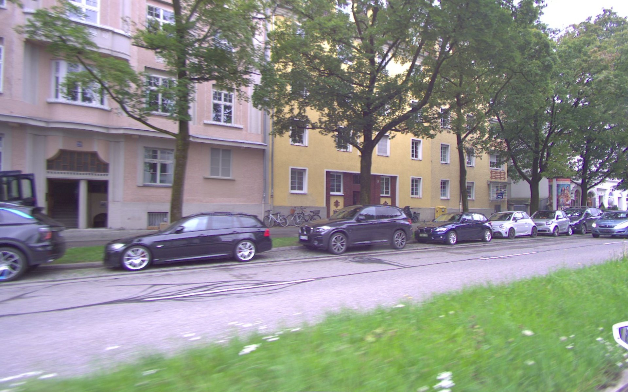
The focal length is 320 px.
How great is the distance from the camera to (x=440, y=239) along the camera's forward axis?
13844mm

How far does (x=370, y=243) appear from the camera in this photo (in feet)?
44.5

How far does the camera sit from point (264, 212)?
1945 cm

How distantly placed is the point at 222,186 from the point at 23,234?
39.8ft

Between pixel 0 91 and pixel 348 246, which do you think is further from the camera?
pixel 0 91

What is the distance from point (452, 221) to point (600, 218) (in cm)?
1128

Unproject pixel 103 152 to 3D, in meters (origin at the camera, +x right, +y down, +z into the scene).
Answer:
(-10.56, -2.17, 15.95)

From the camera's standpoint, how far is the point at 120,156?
1621cm

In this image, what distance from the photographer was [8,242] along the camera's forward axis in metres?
6.74

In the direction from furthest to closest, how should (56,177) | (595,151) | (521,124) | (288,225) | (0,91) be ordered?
(595,151) > (521,124) > (288,225) > (56,177) > (0,91)

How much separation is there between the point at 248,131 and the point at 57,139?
9234 millimetres

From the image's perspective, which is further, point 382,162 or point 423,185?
point 423,185

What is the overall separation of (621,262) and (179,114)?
38.7 feet

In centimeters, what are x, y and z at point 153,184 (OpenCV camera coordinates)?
(-860, -70, 1702)

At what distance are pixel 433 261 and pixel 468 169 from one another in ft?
81.8

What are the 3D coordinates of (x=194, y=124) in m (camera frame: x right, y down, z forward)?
(-6.83, -3.99, 18.06)

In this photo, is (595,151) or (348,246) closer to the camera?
(348,246)

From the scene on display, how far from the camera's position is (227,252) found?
9.21 meters

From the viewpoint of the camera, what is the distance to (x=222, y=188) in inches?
741

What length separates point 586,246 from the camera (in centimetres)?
1238

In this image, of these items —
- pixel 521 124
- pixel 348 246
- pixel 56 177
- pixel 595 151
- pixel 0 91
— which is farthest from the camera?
pixel 595 151

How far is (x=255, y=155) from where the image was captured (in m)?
19.9

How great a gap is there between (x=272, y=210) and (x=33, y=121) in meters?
12.2
